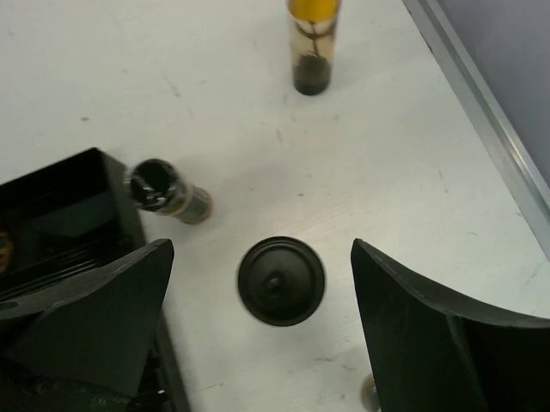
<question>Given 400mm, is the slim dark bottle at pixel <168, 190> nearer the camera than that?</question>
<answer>Yes.</answer>
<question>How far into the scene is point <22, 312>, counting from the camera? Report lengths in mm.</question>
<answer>70mm.</answer>
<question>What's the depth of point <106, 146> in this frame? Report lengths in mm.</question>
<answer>381mm.</answer>
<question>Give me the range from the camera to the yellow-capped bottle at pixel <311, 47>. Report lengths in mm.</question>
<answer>294mm.</answer>
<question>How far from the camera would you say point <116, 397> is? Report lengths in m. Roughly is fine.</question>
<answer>0.10m.</answer>
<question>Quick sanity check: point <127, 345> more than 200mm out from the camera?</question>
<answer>No.</answer>
